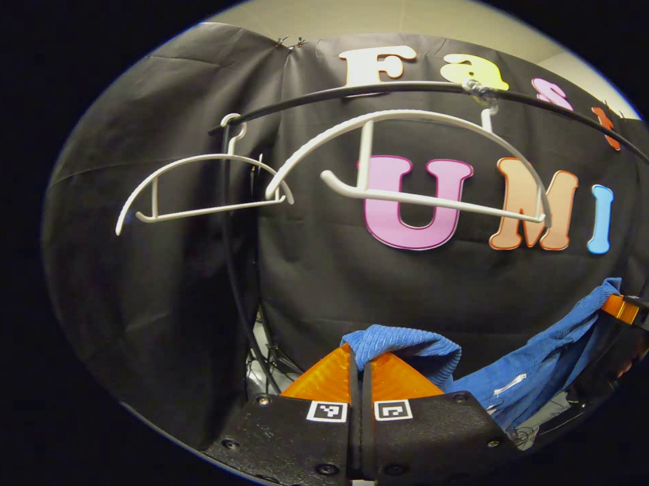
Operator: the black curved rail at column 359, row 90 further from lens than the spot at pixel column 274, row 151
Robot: no
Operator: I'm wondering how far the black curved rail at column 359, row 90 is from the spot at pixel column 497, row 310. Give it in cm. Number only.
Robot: 70.0
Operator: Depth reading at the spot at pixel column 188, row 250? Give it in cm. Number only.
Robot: 41.2
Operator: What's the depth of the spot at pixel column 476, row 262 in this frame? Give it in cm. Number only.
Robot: 46.8
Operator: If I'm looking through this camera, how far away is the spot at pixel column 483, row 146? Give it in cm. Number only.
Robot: 39.9
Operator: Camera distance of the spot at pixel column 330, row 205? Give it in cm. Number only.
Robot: 60.0
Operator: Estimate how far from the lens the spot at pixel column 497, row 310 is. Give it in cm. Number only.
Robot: 46.1
